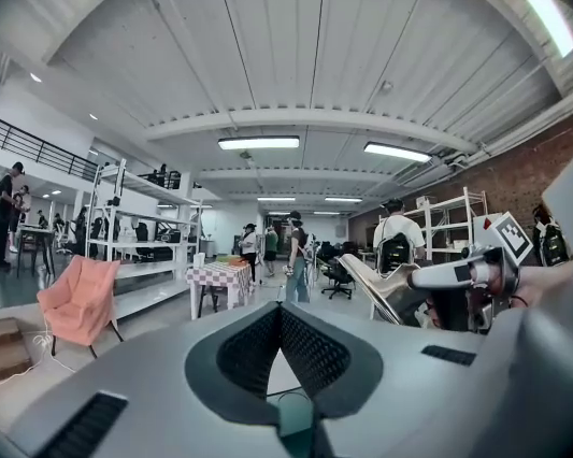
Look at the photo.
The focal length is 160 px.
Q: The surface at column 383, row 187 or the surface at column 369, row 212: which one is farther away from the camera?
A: The surface at column 369, row 212
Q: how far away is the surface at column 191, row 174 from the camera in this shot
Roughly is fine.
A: 3.5 m
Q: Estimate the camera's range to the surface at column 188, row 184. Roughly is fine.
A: 3.4 m
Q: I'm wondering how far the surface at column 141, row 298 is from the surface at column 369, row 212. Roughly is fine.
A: 6.5 m
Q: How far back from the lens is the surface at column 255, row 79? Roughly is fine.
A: 1.4 m
